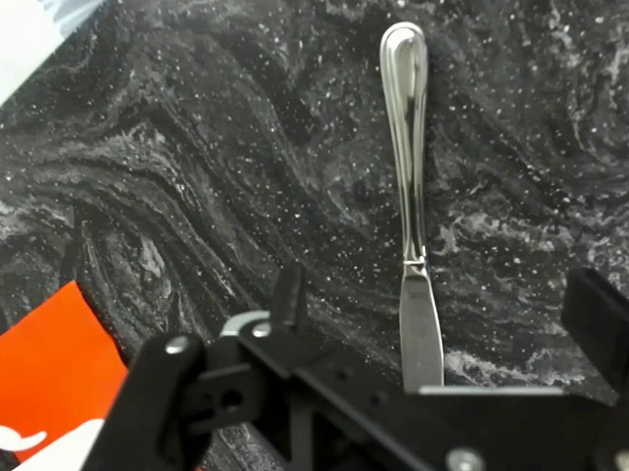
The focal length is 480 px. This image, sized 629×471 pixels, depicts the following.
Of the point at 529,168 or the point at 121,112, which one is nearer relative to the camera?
the point at 529,168

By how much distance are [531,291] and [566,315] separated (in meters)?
0.063

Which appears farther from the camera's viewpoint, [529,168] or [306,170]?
[306,170]

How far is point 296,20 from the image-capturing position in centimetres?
22.7

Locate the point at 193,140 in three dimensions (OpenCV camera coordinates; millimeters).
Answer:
(-63, -50, 259)

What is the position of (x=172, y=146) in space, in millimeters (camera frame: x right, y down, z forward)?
(-76, -48, 264)

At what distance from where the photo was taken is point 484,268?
0.220m

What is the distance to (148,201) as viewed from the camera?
0.276 metres

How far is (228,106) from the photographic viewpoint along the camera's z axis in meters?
0.248

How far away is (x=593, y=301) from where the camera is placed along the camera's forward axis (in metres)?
0.136

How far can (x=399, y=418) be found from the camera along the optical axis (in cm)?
7.8

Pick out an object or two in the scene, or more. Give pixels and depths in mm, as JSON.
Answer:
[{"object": "knife", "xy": [413, 206], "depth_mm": 220}]

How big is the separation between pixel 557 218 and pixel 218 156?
16.8 centimetres

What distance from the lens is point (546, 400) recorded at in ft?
0.302

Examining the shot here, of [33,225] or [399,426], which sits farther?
[33,225]

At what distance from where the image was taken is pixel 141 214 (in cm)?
28.0

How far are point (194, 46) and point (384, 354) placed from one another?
0.184 m

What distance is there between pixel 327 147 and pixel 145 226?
11.8 cm
